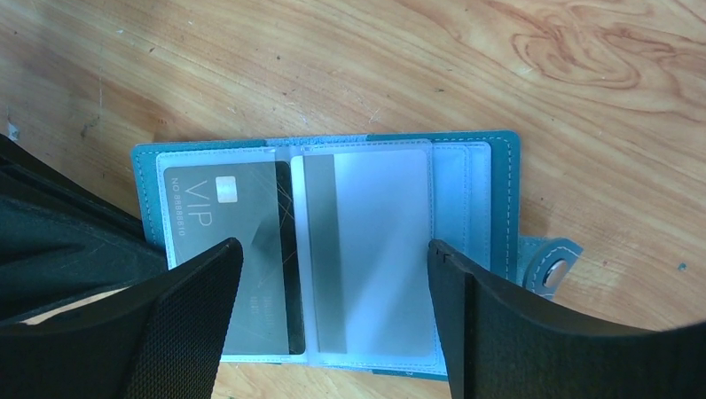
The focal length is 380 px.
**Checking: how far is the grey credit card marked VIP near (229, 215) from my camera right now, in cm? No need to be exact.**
16 cm

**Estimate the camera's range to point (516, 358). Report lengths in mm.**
71 mm

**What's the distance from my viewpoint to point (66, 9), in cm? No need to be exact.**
17 cm

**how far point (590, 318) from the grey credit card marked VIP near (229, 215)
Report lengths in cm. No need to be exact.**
13 cm

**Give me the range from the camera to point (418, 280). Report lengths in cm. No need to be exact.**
15 cm

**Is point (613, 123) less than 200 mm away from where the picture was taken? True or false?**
True

